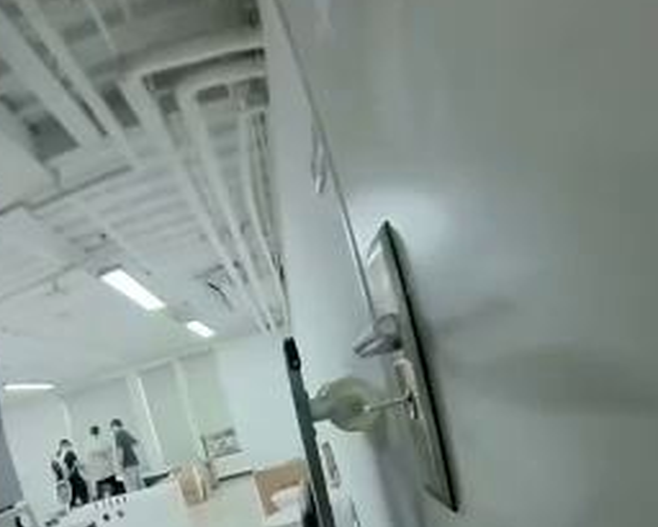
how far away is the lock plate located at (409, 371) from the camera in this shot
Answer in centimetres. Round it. 41 cm
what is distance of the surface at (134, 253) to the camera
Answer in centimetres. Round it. 315 cm
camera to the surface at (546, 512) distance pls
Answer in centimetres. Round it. 21 cm
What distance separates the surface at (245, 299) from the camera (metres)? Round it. 4.68 m
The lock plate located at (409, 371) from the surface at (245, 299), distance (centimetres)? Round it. 441 cm
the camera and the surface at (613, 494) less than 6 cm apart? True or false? false
